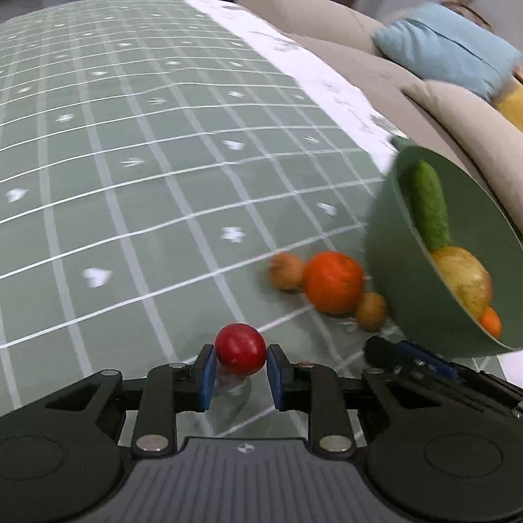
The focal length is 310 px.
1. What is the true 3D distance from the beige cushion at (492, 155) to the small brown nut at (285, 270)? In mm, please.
532
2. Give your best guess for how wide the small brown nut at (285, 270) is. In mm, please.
23
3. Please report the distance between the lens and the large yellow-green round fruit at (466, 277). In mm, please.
163
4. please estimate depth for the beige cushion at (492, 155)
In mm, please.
409
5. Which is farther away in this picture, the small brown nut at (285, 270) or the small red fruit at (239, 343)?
small brown nut
